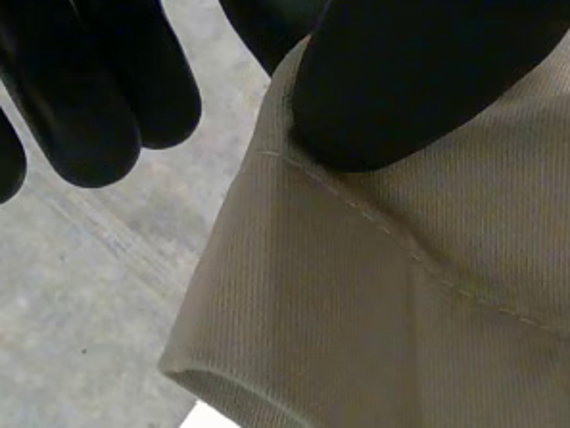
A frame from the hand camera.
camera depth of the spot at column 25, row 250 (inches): 20.0
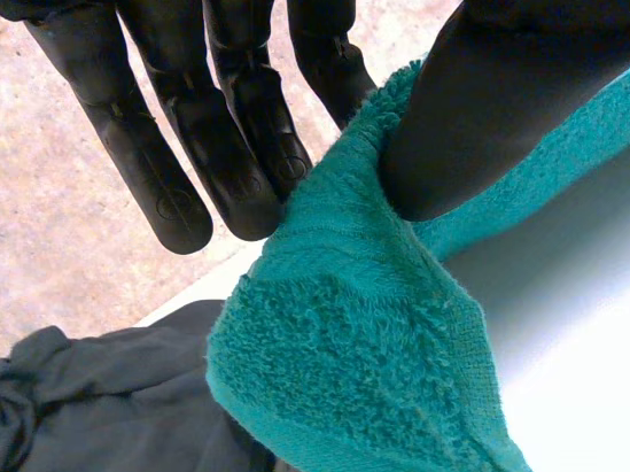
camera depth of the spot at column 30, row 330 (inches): 23.8
